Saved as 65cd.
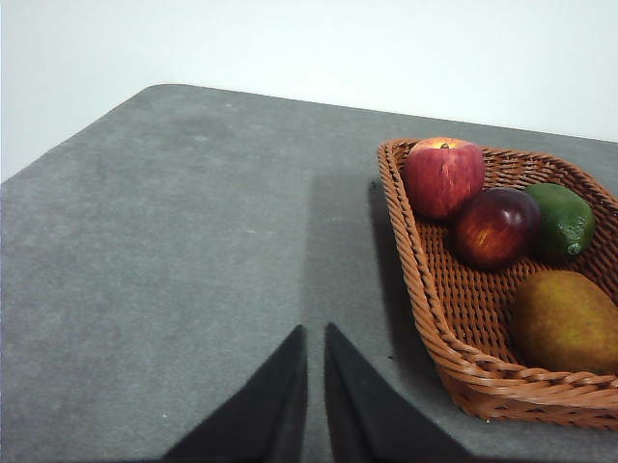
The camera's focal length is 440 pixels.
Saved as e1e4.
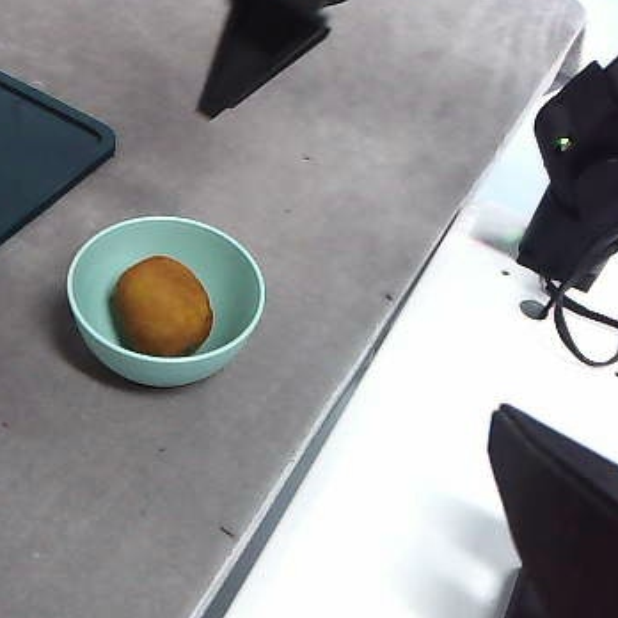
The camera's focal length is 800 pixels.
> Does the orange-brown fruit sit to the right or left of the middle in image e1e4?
Left.
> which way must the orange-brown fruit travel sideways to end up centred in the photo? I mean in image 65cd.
Left.
